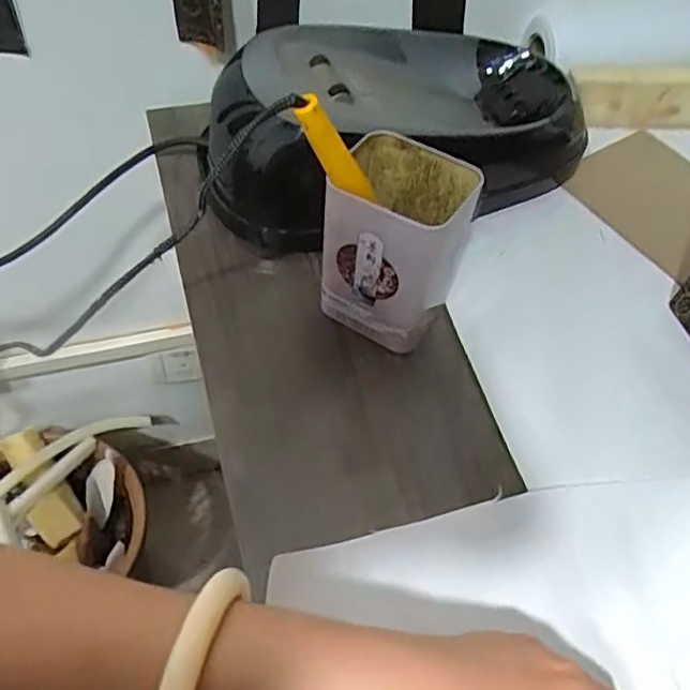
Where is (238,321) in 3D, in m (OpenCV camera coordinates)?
(-0.071, -0.015, 0.439)

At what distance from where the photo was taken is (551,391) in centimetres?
42.1

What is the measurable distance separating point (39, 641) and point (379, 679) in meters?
0.133

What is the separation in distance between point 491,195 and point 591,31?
0.254 m

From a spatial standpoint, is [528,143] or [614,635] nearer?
[614,635]

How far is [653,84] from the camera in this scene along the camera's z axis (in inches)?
22.48

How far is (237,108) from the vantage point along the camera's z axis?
46.1 cm

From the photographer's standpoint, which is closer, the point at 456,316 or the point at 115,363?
the point at 456,316

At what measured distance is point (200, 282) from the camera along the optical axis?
1.458ft

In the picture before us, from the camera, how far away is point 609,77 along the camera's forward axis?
0.564 meters

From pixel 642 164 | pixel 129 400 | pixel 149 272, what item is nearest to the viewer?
pixel 642 164

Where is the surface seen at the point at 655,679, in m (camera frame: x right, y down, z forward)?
(0.155, 0.168, 0.332)

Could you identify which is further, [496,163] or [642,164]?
[642,164]

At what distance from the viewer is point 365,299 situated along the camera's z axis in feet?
1.334

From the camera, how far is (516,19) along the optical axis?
23.63 inches

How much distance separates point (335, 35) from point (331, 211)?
0.190 meters

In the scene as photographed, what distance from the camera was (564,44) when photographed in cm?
63.4

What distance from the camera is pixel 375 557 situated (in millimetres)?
354

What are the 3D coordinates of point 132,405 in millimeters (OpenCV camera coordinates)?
(-279, 79, 869)

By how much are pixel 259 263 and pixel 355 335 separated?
8.6 cm

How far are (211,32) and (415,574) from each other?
0.393 m

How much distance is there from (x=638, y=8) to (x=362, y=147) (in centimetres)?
40.6

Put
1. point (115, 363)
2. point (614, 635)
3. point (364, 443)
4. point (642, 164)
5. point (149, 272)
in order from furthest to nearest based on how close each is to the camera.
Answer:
point (115, 363) → point (149, 272) → point (642, 164) → point (364, 443) → point (614, 635)
